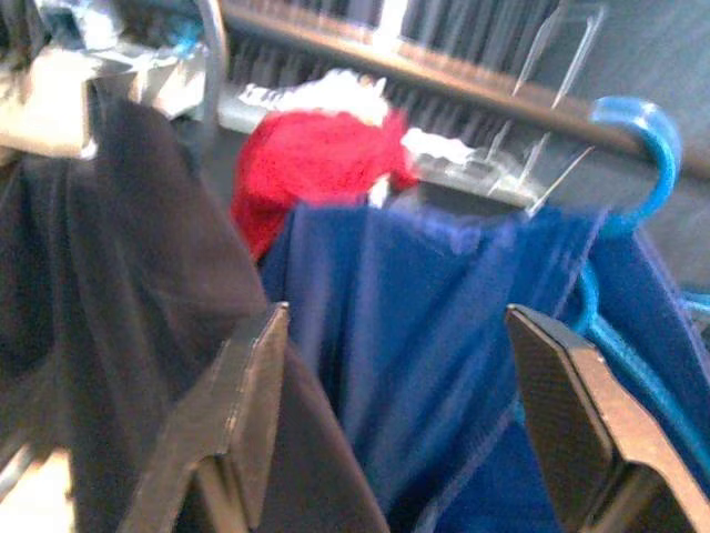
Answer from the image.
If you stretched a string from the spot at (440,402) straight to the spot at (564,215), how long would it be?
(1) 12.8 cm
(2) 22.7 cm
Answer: 1
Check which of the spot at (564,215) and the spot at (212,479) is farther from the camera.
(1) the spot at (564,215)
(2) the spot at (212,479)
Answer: 1
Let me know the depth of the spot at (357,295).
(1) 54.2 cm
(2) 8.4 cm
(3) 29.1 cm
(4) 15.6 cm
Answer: 3
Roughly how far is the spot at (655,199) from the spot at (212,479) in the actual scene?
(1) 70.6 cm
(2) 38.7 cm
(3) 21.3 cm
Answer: 3
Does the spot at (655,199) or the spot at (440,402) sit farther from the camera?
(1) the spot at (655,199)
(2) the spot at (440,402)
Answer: 2
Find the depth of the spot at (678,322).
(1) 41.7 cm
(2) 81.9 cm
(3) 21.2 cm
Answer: 3
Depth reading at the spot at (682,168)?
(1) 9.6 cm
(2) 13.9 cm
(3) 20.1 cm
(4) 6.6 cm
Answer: 3
